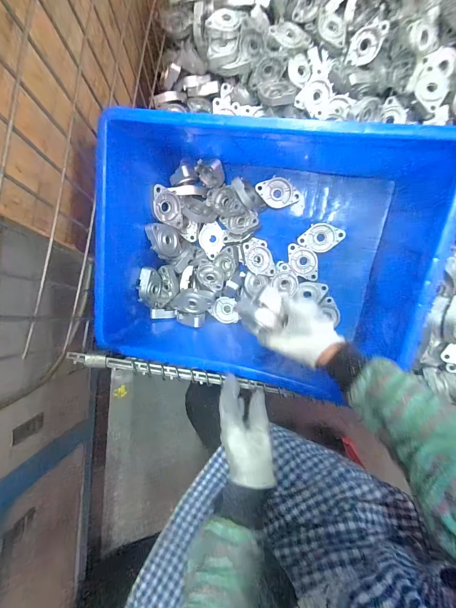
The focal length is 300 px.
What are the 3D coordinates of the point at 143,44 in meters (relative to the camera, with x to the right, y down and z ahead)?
(-0.173, -0.529, 0.607)

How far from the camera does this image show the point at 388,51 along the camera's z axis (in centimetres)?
66.4

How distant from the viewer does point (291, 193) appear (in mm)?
654

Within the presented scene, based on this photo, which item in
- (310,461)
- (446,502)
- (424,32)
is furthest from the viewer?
(424,32)

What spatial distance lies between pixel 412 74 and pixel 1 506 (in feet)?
3.613

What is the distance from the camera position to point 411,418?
335 mm

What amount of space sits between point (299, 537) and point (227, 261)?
1.739ft

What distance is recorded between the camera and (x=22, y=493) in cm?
51.6

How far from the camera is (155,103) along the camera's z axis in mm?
737

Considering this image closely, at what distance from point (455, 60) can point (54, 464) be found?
1209 millimetres

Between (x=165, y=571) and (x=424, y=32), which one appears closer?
(x=165, y=571)

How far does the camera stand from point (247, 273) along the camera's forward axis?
696 millimetres

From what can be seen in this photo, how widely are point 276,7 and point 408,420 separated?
844mm

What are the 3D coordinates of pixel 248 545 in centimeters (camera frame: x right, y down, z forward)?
(2.3, 27.4, 33.7)

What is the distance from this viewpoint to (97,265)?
519 mm

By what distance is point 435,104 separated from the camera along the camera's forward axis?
2.025 ft

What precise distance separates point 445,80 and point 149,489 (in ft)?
4.294

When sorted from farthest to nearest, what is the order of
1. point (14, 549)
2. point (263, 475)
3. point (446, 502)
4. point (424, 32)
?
point (424, 32) > point (14, 549) > point (263, 475) > point (446, 502)

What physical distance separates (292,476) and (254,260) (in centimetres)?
44.0

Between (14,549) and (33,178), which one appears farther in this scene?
(14,549)

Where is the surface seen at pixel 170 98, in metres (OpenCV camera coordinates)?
(-0.146, -0.519, 0.750)

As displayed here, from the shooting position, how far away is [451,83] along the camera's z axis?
0.622 metres

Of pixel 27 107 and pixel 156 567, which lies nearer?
pixel 27 107
